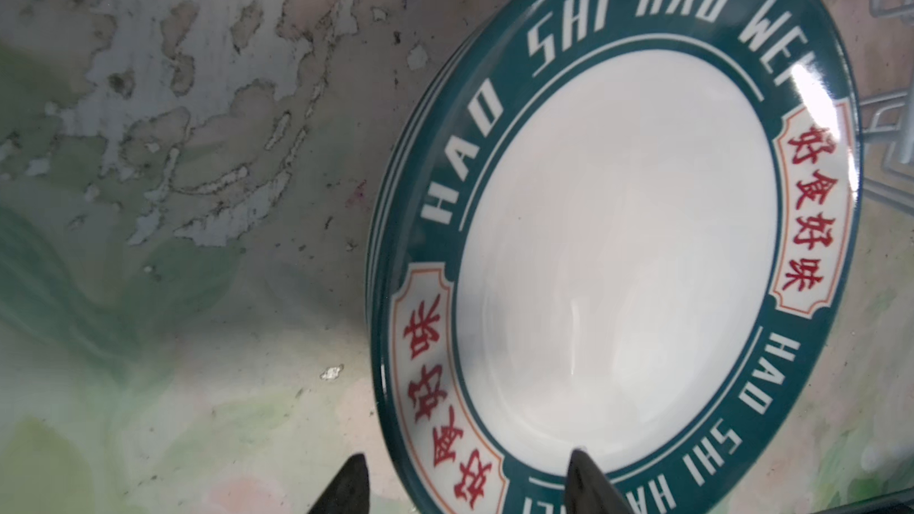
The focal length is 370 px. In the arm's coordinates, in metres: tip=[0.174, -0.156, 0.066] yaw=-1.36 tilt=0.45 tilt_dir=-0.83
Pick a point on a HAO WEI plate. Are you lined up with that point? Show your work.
HAO WEI plate: pixel (619, 210)
Spot straight below the gripper: (439, 426)
Gap right in the picture: about 0.078 m
Gap up in the picture: about 0.053 m
Picture right, in the arm's axes = (cos(yaw), sin(yaw)) = (cos(-1.36), sin(-1.36)) = (0.209, -0.978)
Picture up, in the arm's axes = (-sin(yaw), cos(yaw)) = (0.978, 0.209)
Move = gap right * picture right + gap up * picture up = 0.078 * (0.209, -0.978) + 0.053 * (0.978, 0.209) = (0.068, -0.065) m
Target = tip + move = (0.174, -0.156) + (0.068, -0.065) = (0.242, -0.221) m
Distance to move = sqrt(0.068^2 + (-0.065)^2) = 0.094 m
Lined up (within 0.02 m)? 0.094 >= 0.02, so no
